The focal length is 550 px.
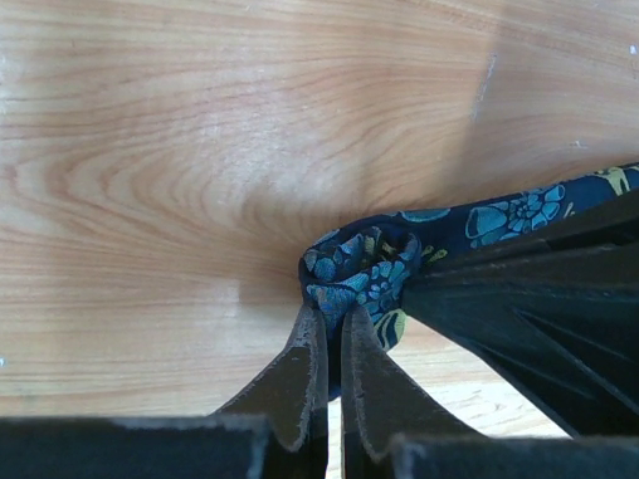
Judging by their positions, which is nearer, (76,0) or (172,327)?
(76,0)

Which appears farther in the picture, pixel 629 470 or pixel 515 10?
pixel 515 10

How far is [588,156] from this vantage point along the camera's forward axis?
0.689 feet

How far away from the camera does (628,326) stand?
0.125 metres

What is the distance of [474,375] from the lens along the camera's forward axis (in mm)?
226

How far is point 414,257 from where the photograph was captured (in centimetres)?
16.5

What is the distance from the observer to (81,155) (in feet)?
0.443

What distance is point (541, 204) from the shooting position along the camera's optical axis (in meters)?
0.190

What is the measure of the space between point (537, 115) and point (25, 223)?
0.166 meters

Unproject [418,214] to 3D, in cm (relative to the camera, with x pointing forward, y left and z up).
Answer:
(17.5, -3.2, 0.8)

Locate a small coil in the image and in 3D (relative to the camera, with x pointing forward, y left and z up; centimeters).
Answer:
(367, 267), at (15.4, -1.4, -0.8)

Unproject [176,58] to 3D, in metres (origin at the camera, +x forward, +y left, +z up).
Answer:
(0.137, 0.035, 0.045)

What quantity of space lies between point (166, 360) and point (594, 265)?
0.120 meters

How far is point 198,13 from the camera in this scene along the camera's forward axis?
135 millimetres

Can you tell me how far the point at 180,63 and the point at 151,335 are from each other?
0.076 meters

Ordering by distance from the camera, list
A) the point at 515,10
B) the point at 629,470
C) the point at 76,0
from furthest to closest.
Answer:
the point at 515,10 > the point at 76,0 > the point at 629,470

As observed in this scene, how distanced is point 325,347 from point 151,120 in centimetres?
7.3

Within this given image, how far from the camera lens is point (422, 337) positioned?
0.672 feet
